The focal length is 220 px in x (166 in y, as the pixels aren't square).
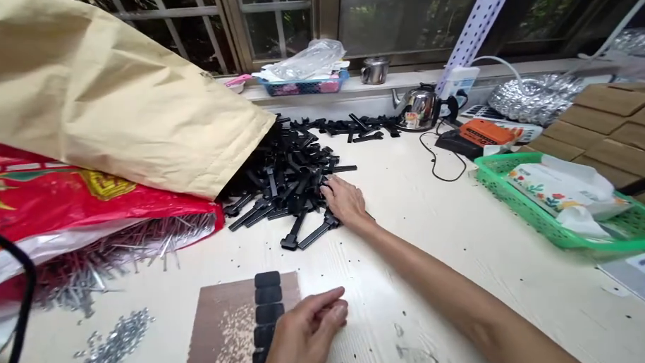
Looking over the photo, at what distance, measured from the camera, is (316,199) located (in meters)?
0.498

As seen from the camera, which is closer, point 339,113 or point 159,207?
point 159,207

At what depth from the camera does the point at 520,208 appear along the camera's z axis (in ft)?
1.659

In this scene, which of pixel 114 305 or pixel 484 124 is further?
pixel 484 124

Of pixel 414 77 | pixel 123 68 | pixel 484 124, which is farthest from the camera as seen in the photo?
pixel 414 77

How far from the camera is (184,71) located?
0.431 m

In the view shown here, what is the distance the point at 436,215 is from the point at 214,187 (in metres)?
0.454

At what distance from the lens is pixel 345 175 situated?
1.957ft

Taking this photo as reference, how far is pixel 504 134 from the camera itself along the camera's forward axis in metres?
0.590

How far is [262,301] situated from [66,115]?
56.1 centimetres

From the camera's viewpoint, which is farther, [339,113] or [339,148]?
[339,113]

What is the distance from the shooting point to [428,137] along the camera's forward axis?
737 mm

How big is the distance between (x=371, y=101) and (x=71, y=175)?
86.9 cm

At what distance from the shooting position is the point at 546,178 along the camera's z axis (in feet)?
1.607

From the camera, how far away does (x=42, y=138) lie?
1.424ft

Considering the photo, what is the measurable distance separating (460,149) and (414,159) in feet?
0.448

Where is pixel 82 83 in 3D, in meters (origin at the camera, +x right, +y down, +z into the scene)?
(-0.442, -0.237, 0.340)

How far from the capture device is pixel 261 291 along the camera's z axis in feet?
1.219

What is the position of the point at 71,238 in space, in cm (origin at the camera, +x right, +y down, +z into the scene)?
(-37.8, 11.3, 32.2)

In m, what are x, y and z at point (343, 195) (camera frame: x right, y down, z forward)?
(0.038, 0.034, 0.455)

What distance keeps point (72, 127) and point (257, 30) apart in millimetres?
659

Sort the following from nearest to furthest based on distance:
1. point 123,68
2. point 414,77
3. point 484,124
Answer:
point 123,68, point 484,124, point 414,77

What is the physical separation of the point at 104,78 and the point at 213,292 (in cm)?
52.6
